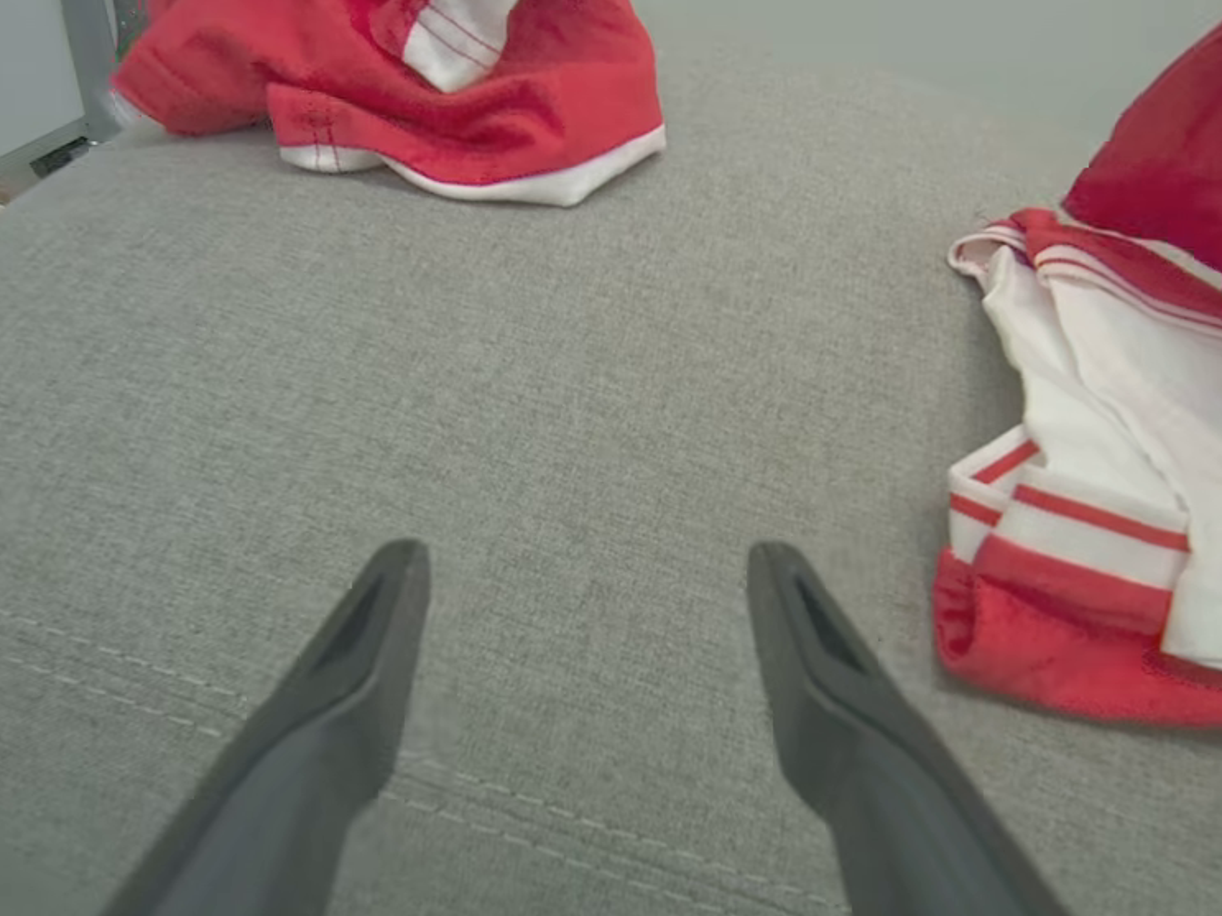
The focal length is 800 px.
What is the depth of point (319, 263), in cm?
21.9
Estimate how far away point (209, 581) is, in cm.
16.7
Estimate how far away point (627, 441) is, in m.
0.20
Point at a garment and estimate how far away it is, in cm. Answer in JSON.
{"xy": [456, 69], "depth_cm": 23.3}
